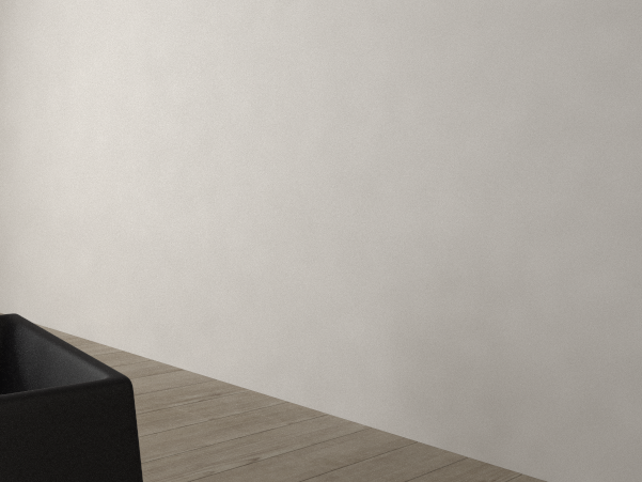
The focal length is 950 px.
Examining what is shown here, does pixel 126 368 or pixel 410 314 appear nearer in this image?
pixel 410 314

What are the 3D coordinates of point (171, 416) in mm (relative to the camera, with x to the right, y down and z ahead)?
(-529, 618, 3342)

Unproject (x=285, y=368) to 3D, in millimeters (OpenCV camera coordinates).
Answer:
(-138, 491, 3684)

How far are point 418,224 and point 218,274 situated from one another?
3.24ft

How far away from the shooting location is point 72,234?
4.50m

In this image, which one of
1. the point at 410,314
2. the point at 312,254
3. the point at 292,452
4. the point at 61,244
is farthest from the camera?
the point at 61,244

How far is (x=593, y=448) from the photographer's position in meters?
2.93

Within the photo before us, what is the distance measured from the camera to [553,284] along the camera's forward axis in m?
3.00

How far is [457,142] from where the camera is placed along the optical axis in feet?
10.5

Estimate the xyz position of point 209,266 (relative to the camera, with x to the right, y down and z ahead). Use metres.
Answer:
(-0.46, 0.11, 3.93)

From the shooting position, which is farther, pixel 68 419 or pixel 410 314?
pixel 410 314

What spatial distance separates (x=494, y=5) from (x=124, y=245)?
2.02 m

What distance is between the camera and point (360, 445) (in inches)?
127

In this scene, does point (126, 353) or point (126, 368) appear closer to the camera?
point (126, 368)

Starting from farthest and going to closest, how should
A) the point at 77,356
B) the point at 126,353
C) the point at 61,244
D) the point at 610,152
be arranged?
the point at 61,244
the point at 126,353
the point at 610,152
the point at 77,356

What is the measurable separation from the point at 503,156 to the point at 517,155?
0.16 feet

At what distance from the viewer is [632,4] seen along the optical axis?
282 centimetres

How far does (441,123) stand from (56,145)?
7.11 ft

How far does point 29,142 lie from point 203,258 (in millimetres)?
1357

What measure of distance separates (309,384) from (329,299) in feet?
1.11

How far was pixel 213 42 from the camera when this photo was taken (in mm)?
3887

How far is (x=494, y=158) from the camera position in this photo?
123 inches

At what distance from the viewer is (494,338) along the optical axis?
313 centimetres
